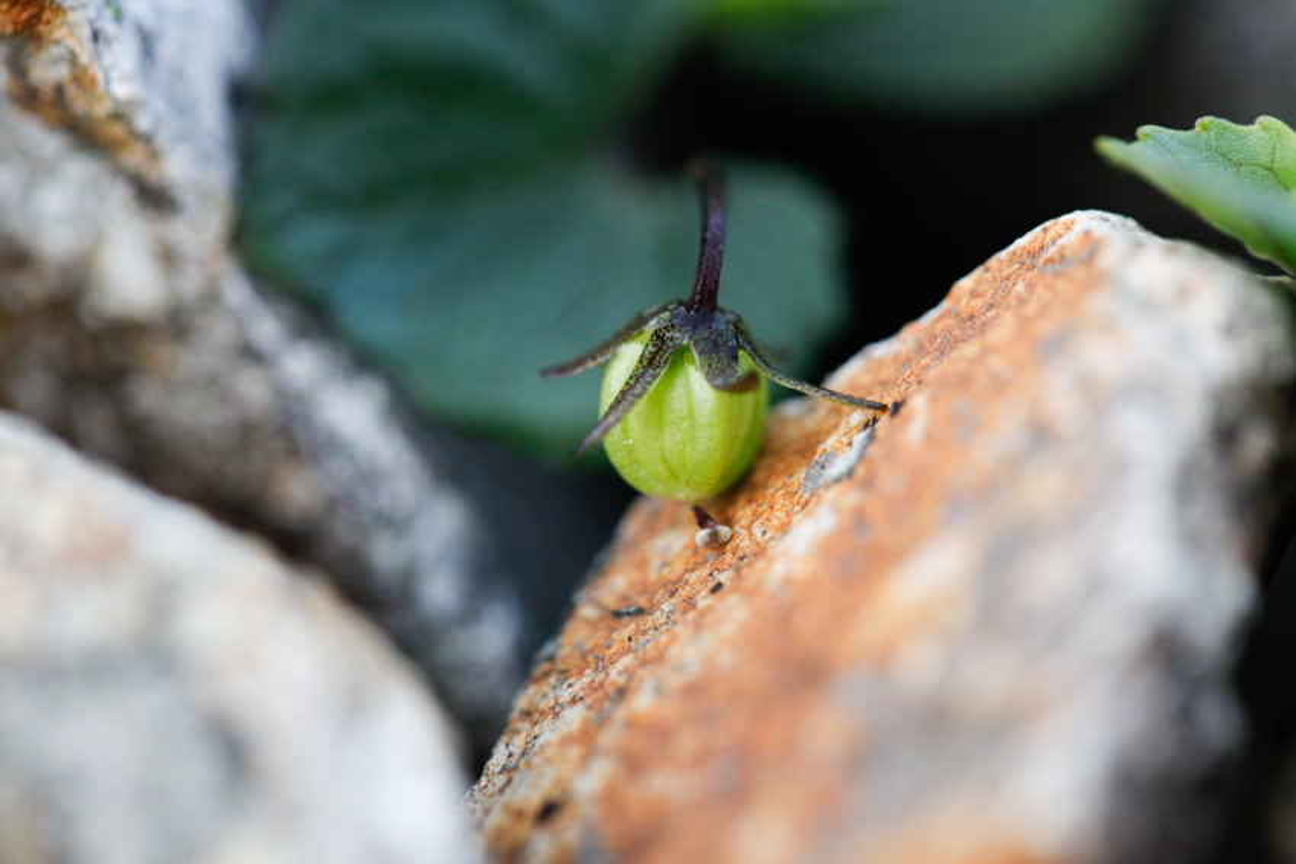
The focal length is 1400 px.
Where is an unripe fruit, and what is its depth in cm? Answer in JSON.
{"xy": [686, 386], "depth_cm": 5.4}
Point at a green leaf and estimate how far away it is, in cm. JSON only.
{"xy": [554, 282], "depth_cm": 8.3}
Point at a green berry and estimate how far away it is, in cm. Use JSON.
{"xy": [683, 427], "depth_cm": 5.5}
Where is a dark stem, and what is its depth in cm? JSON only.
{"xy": [708, 236], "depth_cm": 5.8}
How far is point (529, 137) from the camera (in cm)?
8.7
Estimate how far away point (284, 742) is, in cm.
4.6
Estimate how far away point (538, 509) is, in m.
0.084
